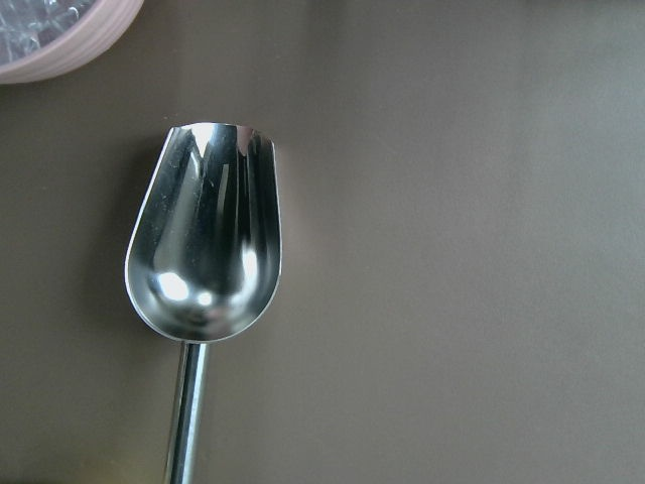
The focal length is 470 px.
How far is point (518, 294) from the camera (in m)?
0.341
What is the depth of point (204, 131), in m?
0.320
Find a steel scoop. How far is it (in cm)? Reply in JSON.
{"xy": [207, 242], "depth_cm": 31.3}
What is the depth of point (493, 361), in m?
0.343
